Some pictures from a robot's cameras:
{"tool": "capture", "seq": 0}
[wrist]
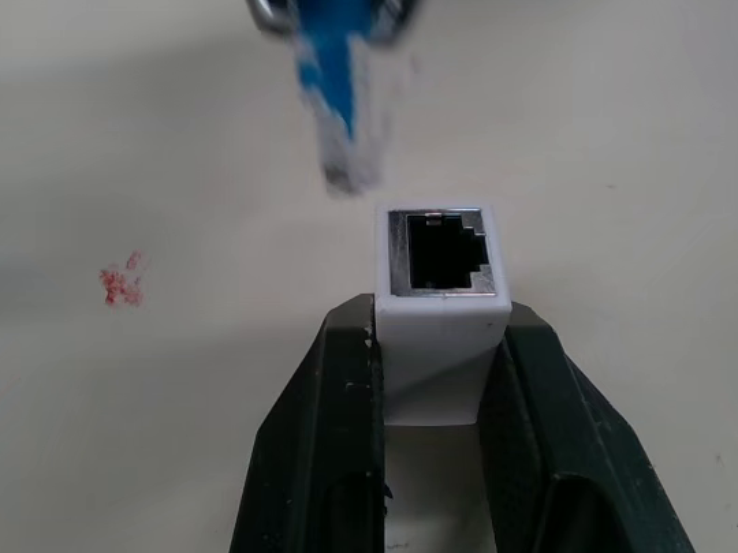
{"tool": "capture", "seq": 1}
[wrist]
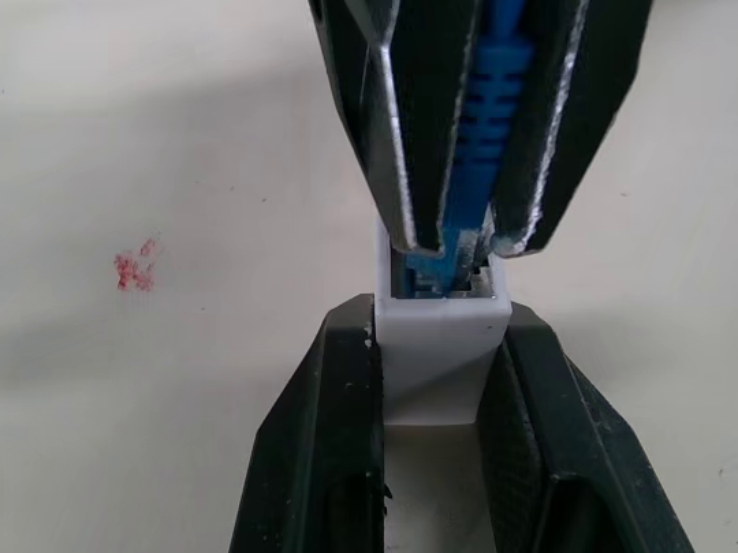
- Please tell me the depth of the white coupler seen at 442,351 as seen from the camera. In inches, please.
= 3.0
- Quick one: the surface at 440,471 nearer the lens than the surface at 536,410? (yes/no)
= No
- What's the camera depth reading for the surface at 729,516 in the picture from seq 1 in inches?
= 3.5
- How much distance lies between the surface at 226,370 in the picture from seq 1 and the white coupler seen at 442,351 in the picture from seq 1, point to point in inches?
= 1.9
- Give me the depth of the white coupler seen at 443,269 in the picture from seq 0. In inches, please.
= 3.3
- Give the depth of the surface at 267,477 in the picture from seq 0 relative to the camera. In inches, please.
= 2.5
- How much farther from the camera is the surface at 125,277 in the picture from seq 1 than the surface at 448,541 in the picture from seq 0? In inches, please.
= 1.2
